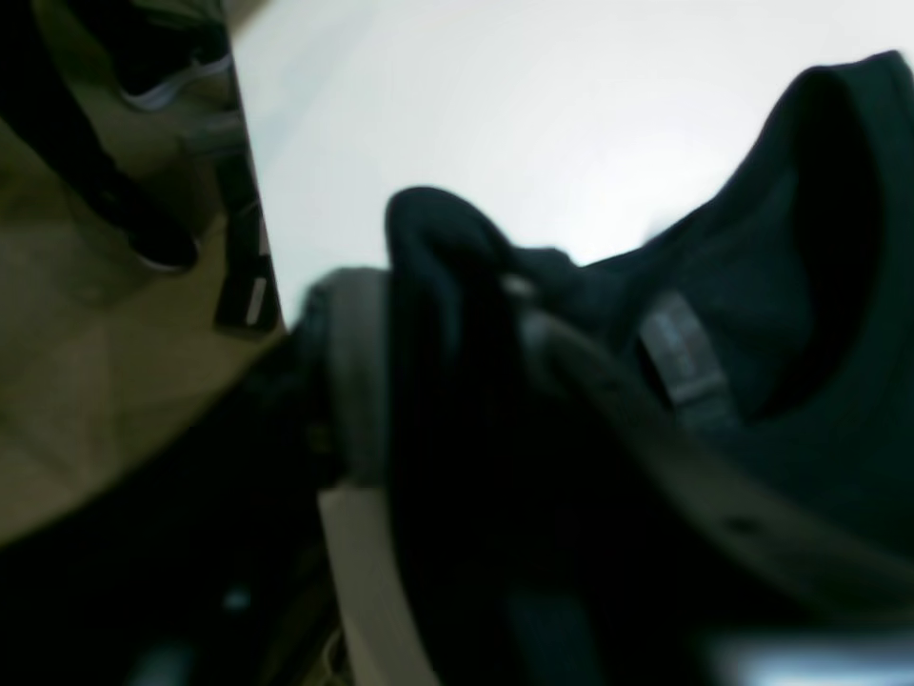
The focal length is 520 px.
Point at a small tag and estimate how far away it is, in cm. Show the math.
Location: (685, 368)
Endpoints: (655, 298), (717, 426)
Apparent size = sqrt((717 - 655)**2 + (426 - 298)**2) = 142 px
Actual size ~ 4.6 cm
Distance = focal length * actual size / apparent size = 520 * 4.6 / 142 = 16.8 cm
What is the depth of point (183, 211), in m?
1.093
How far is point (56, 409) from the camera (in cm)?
101.0
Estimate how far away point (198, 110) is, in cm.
114.4
